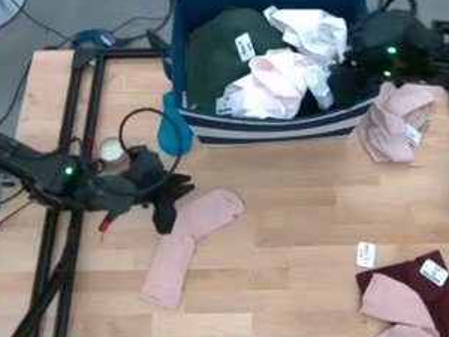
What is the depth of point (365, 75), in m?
0.754
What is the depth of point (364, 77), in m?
0.752
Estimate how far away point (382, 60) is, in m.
0.722
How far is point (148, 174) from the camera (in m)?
0.839
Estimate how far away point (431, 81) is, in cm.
67.3
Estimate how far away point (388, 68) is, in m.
0.714
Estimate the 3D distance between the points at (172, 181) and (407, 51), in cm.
53.0
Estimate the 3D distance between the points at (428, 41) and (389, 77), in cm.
10.2
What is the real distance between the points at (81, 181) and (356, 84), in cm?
48.1
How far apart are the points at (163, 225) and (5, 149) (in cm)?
28.6
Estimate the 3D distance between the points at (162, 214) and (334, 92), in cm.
36.6
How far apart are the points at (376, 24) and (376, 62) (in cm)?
9.2
